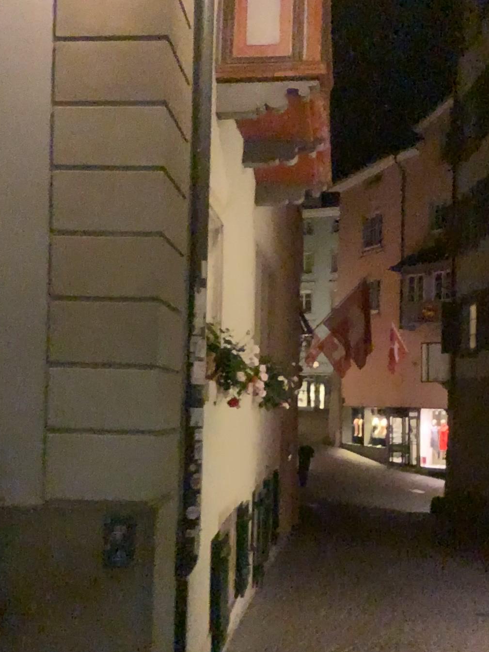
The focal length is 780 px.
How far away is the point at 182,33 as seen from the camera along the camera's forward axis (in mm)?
4050

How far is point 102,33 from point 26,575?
2.60 m

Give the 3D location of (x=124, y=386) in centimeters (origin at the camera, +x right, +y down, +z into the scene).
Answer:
(-57, 29, 365)

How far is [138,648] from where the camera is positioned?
348cm

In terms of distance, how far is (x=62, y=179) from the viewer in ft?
12.4

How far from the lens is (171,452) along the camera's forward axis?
3.64 metres

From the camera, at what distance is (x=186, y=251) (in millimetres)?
3970

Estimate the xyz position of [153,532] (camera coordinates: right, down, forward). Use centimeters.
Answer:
(-42, 94, 352)

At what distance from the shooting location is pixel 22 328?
3.74 meters

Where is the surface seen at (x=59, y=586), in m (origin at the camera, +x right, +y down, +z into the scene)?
(-0.86, 1.21, 3.55)

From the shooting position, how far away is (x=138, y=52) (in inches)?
149

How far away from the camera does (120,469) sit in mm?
3627

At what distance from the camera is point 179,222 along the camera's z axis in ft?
12.2

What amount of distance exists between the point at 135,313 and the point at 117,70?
3.86 ft
